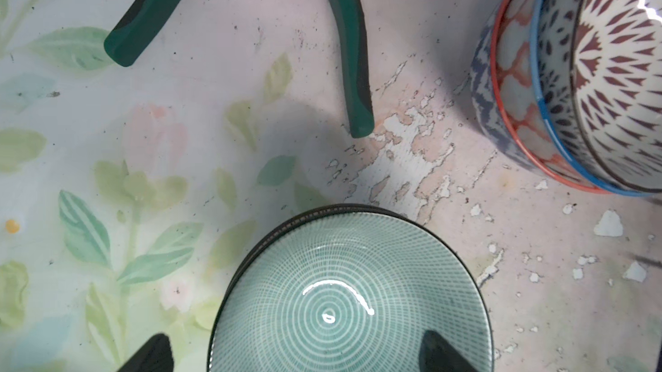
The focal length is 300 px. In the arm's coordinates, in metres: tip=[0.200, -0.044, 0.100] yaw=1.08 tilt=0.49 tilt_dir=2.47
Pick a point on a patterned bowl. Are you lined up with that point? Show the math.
Patterned bowl: at (655, 55)
Spot straight below the gripper: (274, 259)
Offset right in the image ≈ 0.193 m
Offset up in the image ≈ 0.106 m
Image right, in the arm's axes = (cos(yaw), sin(yaw)) = (cos(1.08), sin(1.08)) = (0.471, 0.882)
Image up, in the arm's axes = (-sin(yaw), cos(yaw)) = (-0.882, 0.471)
Move = offset right × image right + offset up × image up = 0.193 × (0.471, 0.882) + 0.106 × (-0.882, 0.471) = (-0.003, 0.220) m
Goal = tip + move = (0.200, -0.044) + (-0.003, 0.220) = (0.197, 0.176) m
Distance to move = √((-0.003)² + 0.220²) = 0.220 m
Lined up (within 0.02 m)? 0.220 ≥ 0.02, so no
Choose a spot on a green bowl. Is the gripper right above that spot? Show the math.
Green bowl: at (341, 288)
Spot straight below the gripper: (274, 259)
Offset right in the image ≈ 0.035 m
Offset up in the image ≈ -0.008 m
Image right, in the arm's axes = (cos(yaw), sin(yaw)) = (cos(1.08), sin(1.08)) = (0.471, 0.882)
Image up, in the arm's axes = (-sin(yaw), cos(yaw)) = (-0.882, 0.471)
Move = offset right × image right + offset up × image up = 0.035 × (0.471, 0.882) + (-0.008) × (-0.882, 0.471) = (0.024, 0.027) m
Goal = tip + move = (0.200, -0.044) + (0.024, 0.027) = (0.224, -0.017) m
Distance to move = √(0.024² + 0.027²) = 0.036 m
Lined up (within 0.02 m)? 0.036 ≥ 0.02, so no
